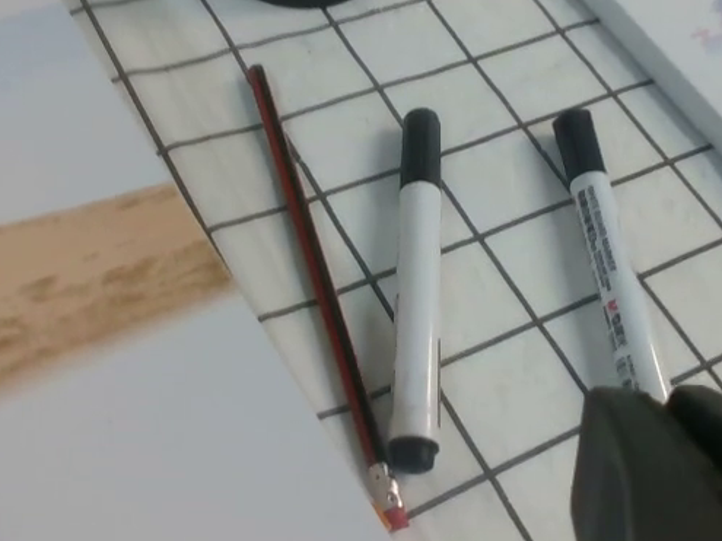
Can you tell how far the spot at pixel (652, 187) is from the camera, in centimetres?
Around 36.6 centimetres
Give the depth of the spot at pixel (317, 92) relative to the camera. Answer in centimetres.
Around 36.3 centimetres
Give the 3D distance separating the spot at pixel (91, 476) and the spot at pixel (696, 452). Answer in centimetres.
Around 16.6 centimetres
